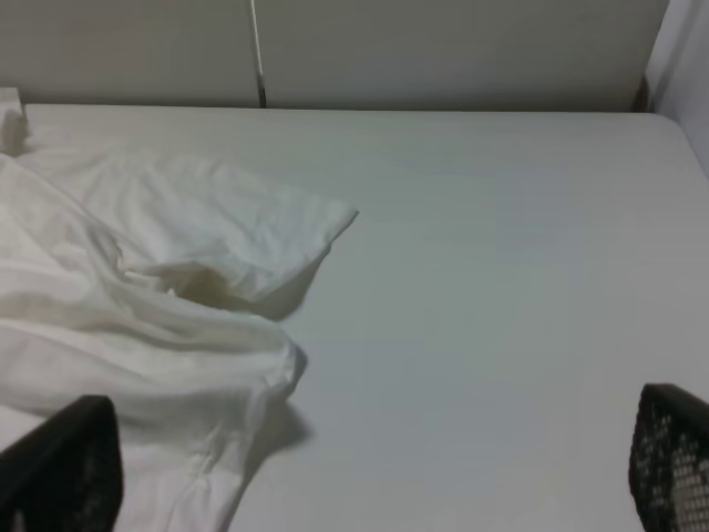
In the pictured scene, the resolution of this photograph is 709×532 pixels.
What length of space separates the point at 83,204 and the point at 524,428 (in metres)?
0.40

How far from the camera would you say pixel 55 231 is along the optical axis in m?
0.54

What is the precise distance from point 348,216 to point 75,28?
32.3 centimetres

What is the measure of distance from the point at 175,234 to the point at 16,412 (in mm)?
184

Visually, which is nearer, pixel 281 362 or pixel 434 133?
pixel 281 362

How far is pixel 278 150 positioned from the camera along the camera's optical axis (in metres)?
0.65

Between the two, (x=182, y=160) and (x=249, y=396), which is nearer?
(x=249, y=396)

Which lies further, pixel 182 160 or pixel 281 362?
pixel 182 160

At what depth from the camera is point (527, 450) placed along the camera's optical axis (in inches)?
17.21

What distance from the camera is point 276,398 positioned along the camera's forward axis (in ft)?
1.48

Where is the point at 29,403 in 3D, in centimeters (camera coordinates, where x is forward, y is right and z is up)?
(43.6, -20.9, -8.8)

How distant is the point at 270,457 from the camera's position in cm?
42.7

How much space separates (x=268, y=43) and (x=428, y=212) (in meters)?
0.23

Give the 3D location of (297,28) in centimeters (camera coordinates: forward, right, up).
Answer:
(64.4, -5.7, 22.6)

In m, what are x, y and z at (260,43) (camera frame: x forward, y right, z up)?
(0.655, -0.093, 0.215)

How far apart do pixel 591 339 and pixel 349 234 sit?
8.18 inches

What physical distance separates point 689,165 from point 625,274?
0.17 metres

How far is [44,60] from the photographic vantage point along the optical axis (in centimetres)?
67.0

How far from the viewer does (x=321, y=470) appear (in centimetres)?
42.3

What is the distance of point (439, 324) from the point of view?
50.6 centimetres

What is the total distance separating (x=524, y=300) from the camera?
52.4cm
